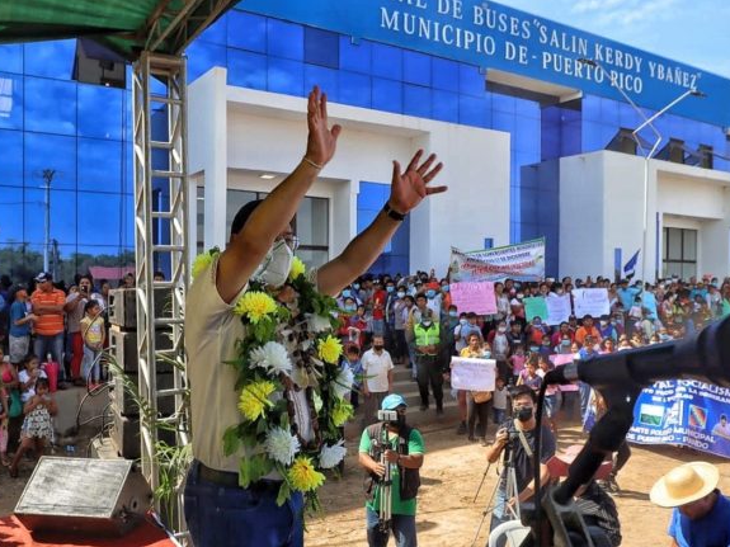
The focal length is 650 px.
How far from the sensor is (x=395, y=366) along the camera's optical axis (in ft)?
43.5

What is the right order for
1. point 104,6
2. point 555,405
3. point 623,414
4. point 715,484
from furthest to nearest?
point 555,405 > point 104,6 > point 715,484 > point 623,414

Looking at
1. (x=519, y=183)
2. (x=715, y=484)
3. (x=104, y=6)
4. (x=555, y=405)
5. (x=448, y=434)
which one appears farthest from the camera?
(x=519, y=183)

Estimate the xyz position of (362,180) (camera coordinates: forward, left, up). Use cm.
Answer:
(1591, 7, 228)

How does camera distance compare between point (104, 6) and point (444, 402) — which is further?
point (444, 402)

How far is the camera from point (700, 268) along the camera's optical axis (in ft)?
86.0

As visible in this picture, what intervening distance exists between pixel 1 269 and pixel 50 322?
40.2 feet

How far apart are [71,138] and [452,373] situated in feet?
50.7

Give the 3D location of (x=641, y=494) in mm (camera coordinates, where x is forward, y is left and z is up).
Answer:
(8179, -3439, -2749)

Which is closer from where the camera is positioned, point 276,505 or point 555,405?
point 276,505

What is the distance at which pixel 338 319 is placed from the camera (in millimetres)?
2543

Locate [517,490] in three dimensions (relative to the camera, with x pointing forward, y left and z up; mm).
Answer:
(5308, -1236, -1765)

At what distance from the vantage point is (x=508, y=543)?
146 inches

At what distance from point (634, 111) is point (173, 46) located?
27.1 metres

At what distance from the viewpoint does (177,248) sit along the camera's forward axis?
528 cm

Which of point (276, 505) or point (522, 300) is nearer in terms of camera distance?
point (276, 505)

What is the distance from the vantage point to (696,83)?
1123 inches

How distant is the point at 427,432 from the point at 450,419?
0.76 m

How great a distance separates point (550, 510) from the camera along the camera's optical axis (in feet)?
3.67

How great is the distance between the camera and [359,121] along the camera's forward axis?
1521 cm

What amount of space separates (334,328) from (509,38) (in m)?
22.8

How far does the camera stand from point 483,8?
22514 millimetres

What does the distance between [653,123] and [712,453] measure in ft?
70.3
